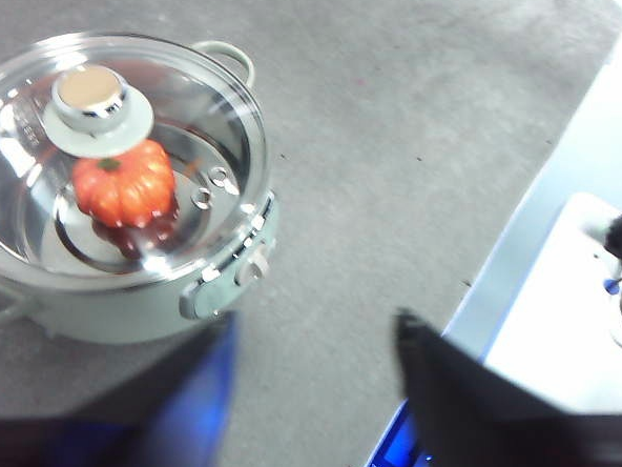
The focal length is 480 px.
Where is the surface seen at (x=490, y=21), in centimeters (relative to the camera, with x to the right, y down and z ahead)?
(26.4, -31.2, 70.1)

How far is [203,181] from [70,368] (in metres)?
0.201

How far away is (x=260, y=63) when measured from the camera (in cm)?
60.7

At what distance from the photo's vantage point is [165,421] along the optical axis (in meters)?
0.083

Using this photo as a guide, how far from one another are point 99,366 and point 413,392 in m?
0.384

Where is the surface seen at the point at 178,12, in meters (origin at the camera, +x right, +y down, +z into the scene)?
(-0.174, -0.291, 0.629)

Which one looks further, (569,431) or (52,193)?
(52,193)

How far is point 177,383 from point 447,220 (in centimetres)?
48.2

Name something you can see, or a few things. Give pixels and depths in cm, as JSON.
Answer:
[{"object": "orange pumpkin", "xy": [124, 182], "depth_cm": 38.8}, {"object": "lid", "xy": [225, 102], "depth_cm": 40.7}]

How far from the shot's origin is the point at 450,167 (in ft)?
1.870

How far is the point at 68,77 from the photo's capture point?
32.2 centimetres

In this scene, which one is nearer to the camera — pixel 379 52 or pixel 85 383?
pixel 85 383

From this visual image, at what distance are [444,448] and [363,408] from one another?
14.05 inches

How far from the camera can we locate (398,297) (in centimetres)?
48.6

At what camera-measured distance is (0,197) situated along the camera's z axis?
36.6cm

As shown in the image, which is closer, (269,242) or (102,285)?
(102,285)

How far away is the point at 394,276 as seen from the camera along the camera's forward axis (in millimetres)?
496

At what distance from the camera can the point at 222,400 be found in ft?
0.373
